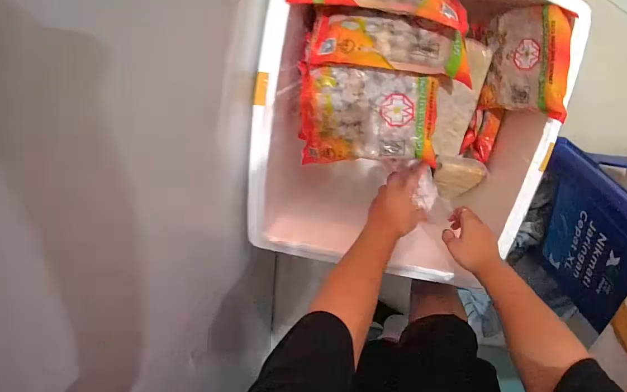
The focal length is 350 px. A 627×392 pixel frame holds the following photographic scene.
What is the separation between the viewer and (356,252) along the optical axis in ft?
1.415

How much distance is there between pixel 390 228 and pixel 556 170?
540mm

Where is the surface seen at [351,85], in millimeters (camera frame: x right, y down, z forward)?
(52, -165, 493)

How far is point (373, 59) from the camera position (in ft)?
1.393

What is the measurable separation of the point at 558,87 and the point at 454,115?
198mm

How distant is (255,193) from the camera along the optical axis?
0.533m

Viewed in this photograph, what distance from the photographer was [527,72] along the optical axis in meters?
0.384

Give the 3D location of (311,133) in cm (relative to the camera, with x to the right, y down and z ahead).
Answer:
(-0.4, -10.0, 54.5)

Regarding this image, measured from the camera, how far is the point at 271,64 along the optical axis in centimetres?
44.0

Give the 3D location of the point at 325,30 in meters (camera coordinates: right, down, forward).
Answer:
(0.008, -0.235, 0.449)

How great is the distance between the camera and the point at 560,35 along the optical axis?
0.327 m

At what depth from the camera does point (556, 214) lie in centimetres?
67.2

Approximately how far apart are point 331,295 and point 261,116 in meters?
0.262

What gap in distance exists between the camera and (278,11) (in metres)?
0.406

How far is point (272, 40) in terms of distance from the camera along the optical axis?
0.426m
